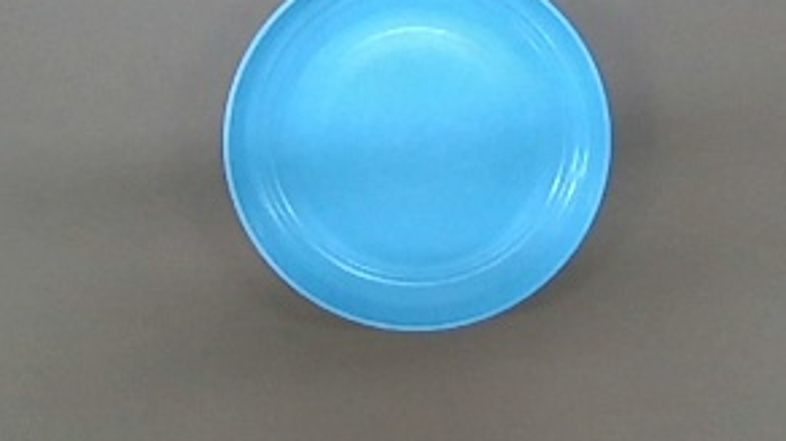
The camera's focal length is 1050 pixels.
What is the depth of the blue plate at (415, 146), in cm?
53.7
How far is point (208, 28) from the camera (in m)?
0.55
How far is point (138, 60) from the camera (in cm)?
54.8
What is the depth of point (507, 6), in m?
0.54
